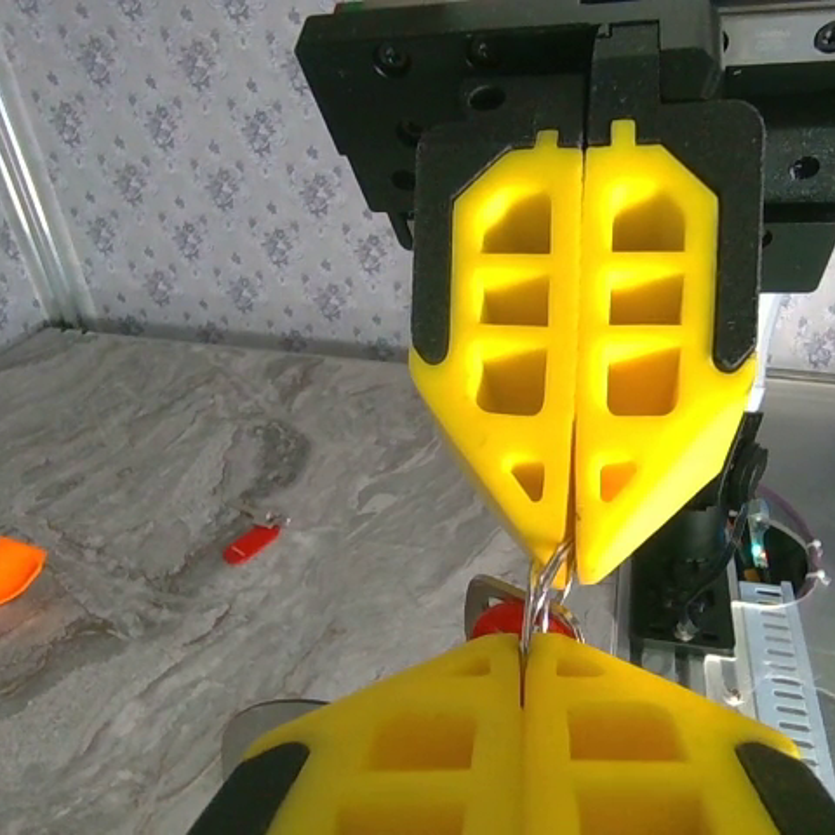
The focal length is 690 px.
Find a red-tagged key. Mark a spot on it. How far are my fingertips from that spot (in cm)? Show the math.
Where the fingertips would meet: at (519, 675), depth ≈ 9.3 cm
Red-tagged key: at (260, 538), depth ≈ 53.5 cm
Ahead = object depth − fingertip depth = 53.5 − 9.3 = 44.2 cm
Right of the fingertips ≈ -19.7 cm
Down from the fingertips ≈ 5.9 cm
Distance = √(ahead² + right² + down²) = √(44.2² + (-19.7)² + 5.9²) = 48.7 cm
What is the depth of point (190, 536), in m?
0.54
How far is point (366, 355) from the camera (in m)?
0.87
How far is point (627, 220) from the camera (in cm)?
10.5
